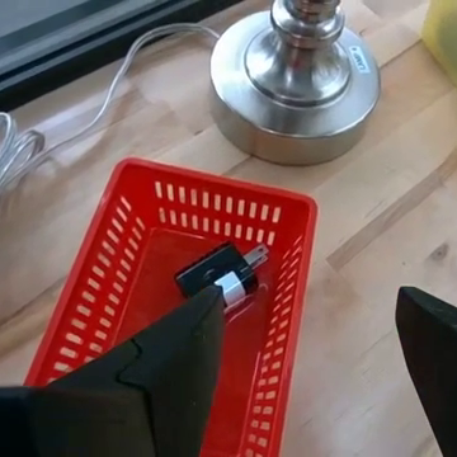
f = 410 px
- What distance is the red basket located at (119,305) from the robot's fingertips?
- 15.6 centimeters
